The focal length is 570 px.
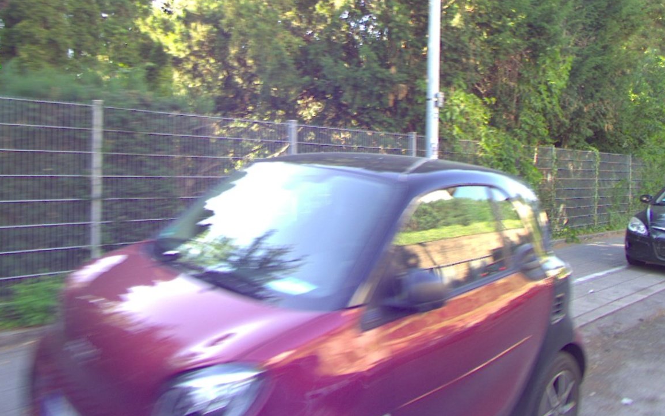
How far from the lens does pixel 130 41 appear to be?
9799 millimetres

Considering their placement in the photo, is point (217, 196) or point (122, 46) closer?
point (217, 196)

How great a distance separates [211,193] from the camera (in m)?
3.07

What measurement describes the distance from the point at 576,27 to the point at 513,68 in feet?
7.01

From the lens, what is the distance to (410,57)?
8805 millimetres

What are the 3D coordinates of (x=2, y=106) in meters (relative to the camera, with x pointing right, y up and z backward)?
(-2.95, 0.87, -4.70)

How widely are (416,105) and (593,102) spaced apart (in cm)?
645

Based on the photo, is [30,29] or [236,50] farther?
[236,50]

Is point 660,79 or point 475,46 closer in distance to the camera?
point 475,46

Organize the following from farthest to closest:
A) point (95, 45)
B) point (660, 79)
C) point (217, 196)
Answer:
point (660, 79)
point (95, 45)
point (217, 196)

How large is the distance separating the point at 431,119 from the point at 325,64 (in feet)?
6.12

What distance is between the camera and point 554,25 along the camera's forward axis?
34.3 feet

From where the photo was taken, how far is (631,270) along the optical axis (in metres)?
9.12

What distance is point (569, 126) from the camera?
1369cm

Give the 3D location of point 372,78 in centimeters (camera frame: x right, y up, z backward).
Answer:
(55, 180, -830)

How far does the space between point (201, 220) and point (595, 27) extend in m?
12.3

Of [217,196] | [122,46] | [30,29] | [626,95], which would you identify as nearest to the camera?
[217,196]

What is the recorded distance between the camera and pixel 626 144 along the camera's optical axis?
52.6 feet

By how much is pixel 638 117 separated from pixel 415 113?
1018 centimetres

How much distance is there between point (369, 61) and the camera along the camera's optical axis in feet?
28.7

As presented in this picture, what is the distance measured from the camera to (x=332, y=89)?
869cm

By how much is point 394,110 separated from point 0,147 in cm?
608

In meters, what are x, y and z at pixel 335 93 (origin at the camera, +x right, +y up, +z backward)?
(0.02, 1.72, -8.88)
